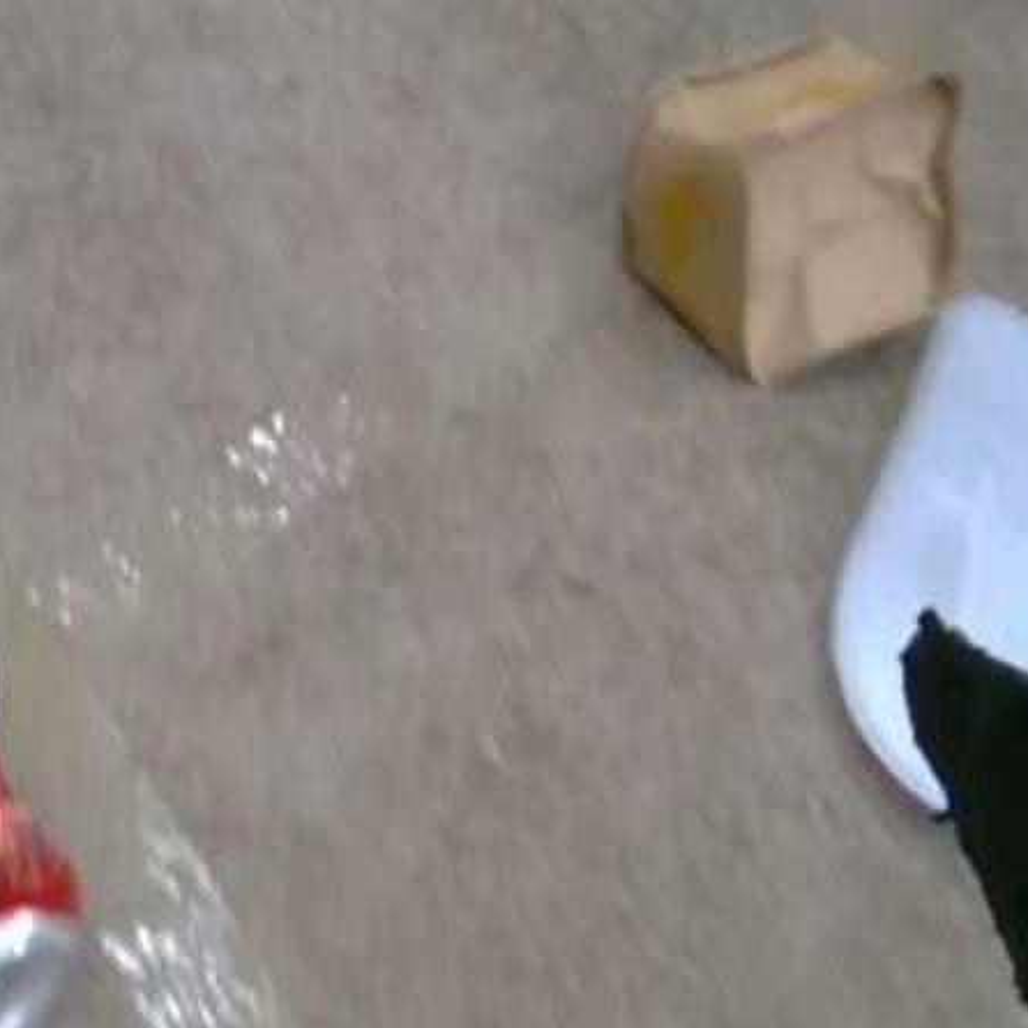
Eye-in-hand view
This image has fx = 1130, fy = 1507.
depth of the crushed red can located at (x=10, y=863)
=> 32.7 cm
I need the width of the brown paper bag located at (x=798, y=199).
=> 16.8 cm
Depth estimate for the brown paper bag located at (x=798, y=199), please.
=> 52.2 cm
